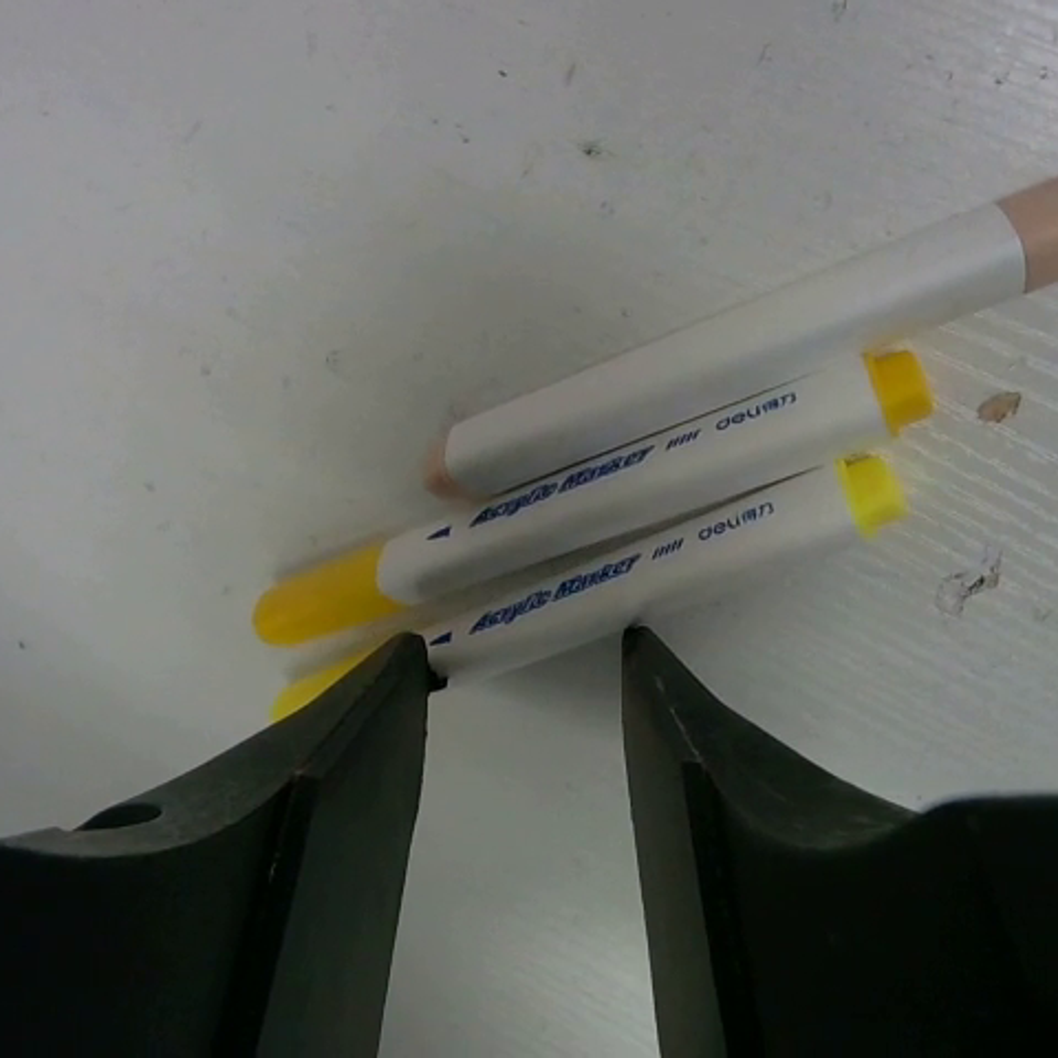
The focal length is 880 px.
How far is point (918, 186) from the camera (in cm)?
11.8
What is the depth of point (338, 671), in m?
0.170
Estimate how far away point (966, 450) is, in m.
0.126
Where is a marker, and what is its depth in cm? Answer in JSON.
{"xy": [843, 408], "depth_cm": 12.4}
